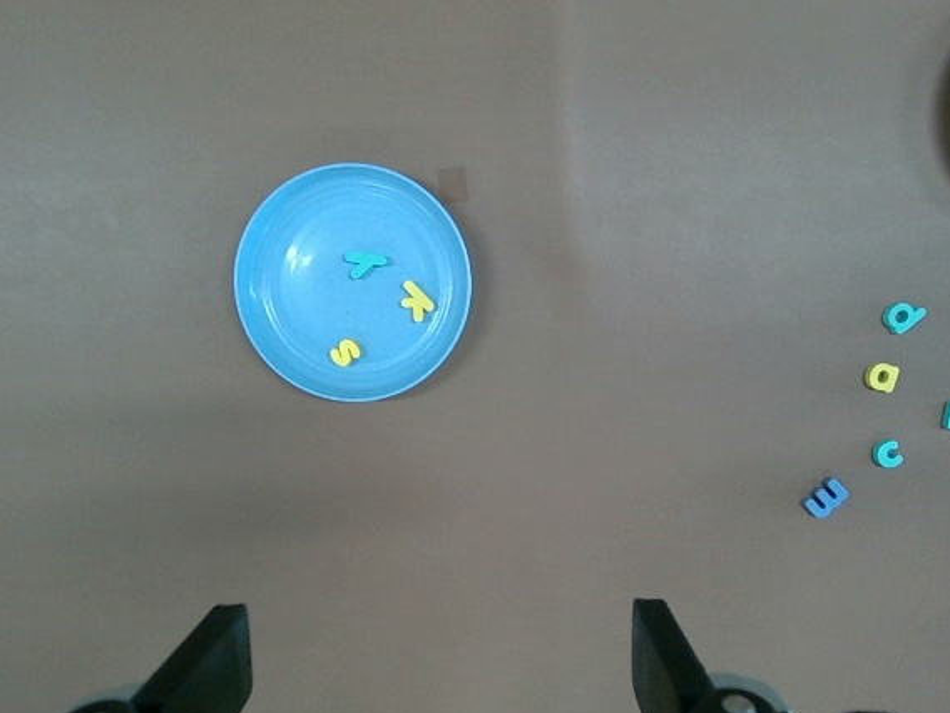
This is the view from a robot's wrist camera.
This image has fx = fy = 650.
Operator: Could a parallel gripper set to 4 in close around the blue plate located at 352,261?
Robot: no
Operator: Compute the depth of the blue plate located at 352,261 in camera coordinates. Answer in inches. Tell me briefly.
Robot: The blue plate located at 352,261 has a depth from the camera of 22 in.
